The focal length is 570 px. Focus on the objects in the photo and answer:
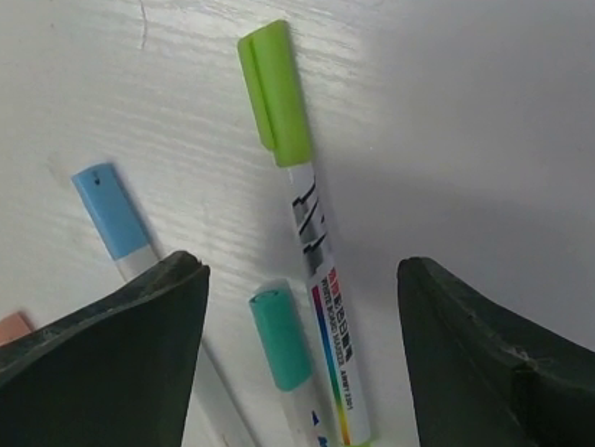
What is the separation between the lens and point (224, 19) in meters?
0.166

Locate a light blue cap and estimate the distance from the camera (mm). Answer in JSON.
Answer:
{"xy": [111, 215], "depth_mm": 183}

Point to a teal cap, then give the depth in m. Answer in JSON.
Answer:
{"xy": [281, 339], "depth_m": 0.184}

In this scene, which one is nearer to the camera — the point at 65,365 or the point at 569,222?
the point at 65,365

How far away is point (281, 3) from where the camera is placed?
0.162 m

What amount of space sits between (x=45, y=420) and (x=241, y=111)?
4.89 inches

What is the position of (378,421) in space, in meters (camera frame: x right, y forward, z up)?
(0.027, 0.193, -0.066)

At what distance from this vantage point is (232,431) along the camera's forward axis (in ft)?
0.656

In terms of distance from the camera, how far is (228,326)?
0.634 feet

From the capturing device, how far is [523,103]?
158 mm

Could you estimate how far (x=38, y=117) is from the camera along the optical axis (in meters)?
0.185

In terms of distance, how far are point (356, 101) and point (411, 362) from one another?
0.077 meters

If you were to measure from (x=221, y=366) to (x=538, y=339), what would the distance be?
132 mm

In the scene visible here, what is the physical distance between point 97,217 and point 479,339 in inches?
5.32

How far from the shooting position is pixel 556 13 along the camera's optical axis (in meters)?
0.150

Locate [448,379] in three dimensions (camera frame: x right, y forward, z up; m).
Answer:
(0.026, 0.098, -0.027)

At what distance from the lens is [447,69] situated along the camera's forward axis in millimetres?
159

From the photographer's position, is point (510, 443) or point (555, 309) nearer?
point (510, 443)

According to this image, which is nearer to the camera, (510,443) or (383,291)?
(510,443)
